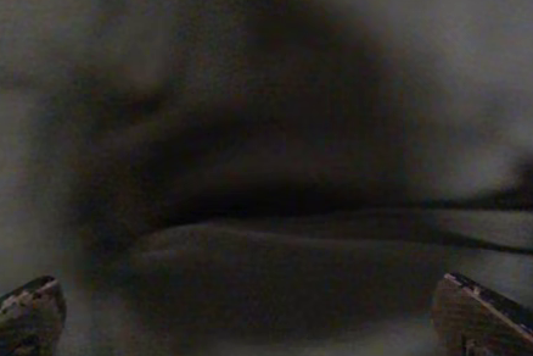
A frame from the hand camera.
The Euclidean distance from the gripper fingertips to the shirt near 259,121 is 7 cm.
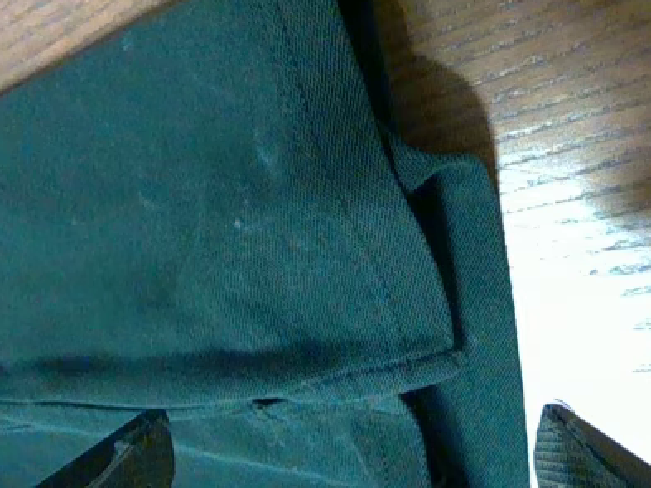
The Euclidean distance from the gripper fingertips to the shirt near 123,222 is 13 cm.
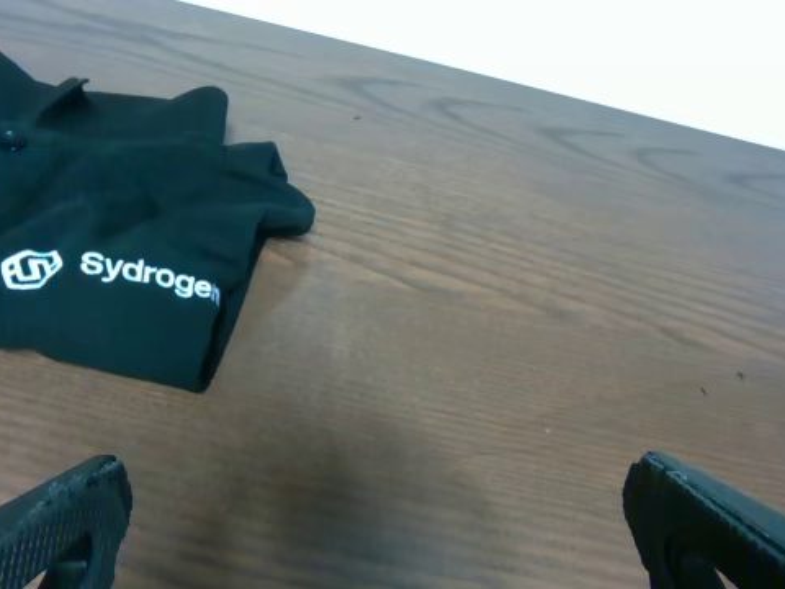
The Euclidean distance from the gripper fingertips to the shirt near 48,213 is 23 cm.
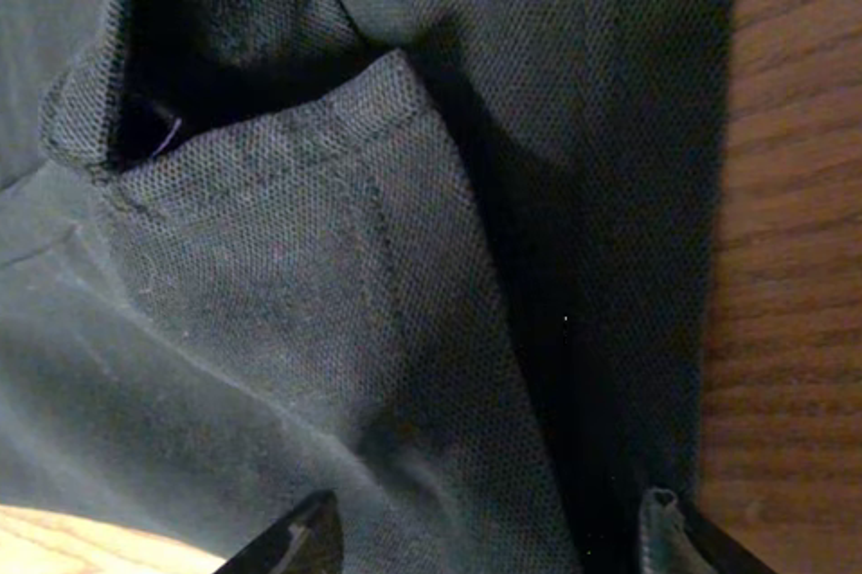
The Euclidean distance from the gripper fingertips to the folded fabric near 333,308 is 5 cm.
